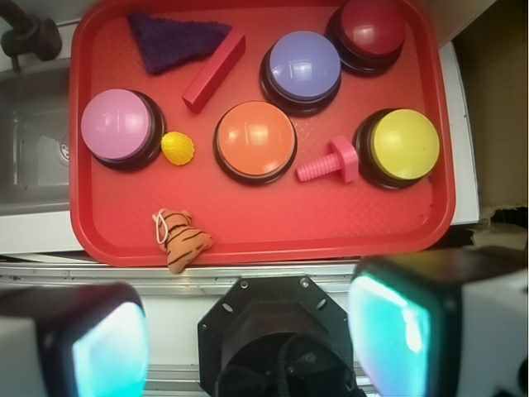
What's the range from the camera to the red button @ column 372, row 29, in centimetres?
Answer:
around 26.3 centimetres
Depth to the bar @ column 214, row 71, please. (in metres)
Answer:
around 0.264 metres
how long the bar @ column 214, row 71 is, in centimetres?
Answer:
around 9.2 centimetres
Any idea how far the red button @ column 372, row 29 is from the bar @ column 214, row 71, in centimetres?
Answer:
around 16.5 centimetres
